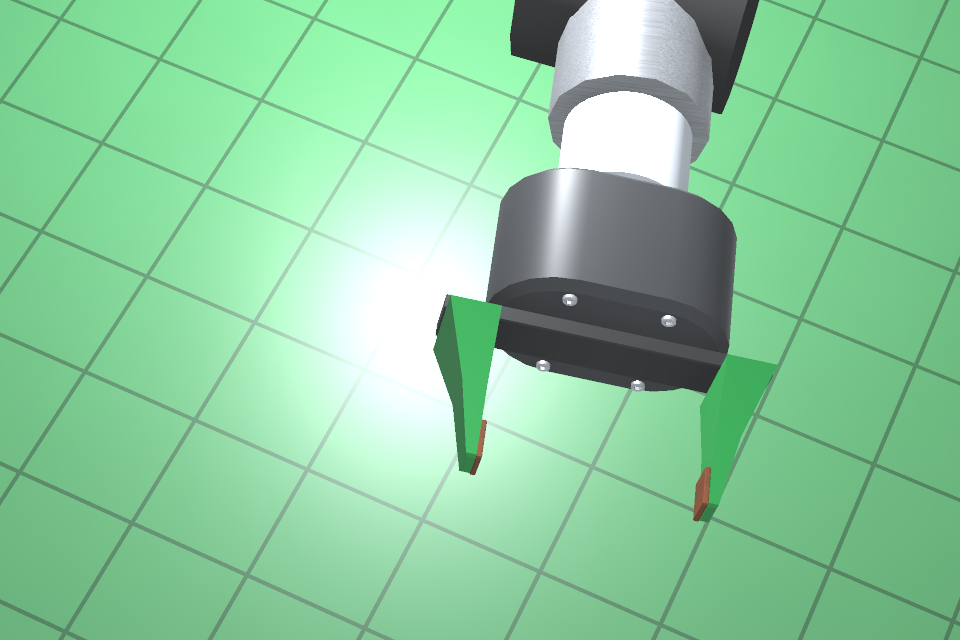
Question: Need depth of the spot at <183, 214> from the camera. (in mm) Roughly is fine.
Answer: 929

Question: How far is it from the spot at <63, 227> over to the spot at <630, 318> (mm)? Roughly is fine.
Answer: 295

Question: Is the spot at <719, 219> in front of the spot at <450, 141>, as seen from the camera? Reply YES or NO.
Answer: YES.

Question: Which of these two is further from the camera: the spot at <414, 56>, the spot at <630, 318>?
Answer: spot at <414, 56>

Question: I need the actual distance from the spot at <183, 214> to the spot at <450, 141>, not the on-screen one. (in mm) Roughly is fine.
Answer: 119

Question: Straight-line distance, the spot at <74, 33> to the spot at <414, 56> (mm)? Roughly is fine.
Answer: 151

